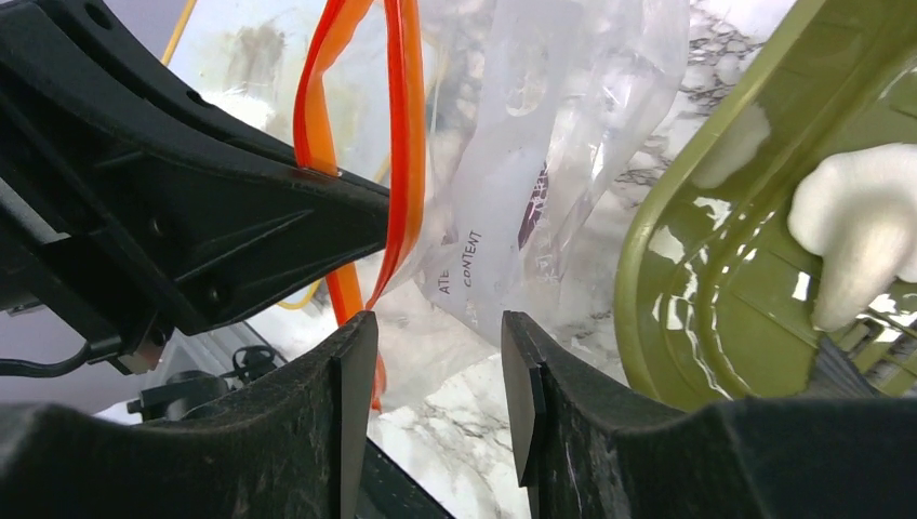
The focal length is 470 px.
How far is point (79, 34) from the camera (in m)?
0.126
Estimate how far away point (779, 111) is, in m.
0.190
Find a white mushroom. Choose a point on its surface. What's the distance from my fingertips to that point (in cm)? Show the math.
Where the fingertips would meet: at (440, 320), depth ≈ 14.9 cm
White mushroom: at (851, 222), depth ≈ 22.7 cm
Ahead = object depth - fingertip depth = 22.7 - 14.9 = 7.8 cm
Right of the fingertips ≈ 19.8 cm
Down from the fingertips ≈ -3.8 cm
Total distance = √(ahead² + right² + down²) = √(7.8² + 19.8² + (-3.8)²) = 21.6 cm
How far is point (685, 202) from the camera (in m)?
0.180
